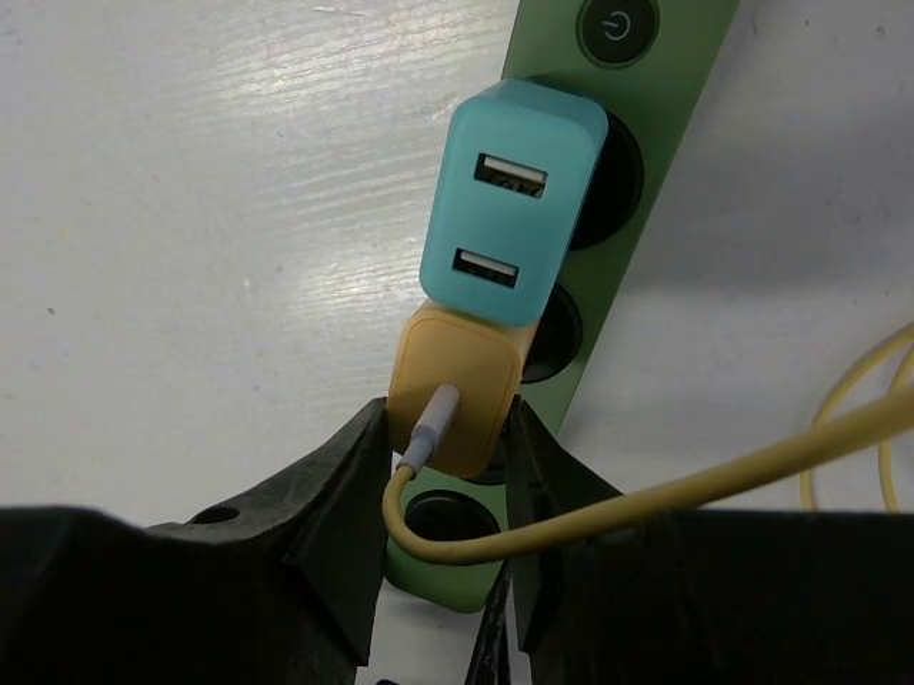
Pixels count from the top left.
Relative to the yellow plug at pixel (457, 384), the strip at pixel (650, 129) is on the right in the image.
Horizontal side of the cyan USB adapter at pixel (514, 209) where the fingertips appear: left
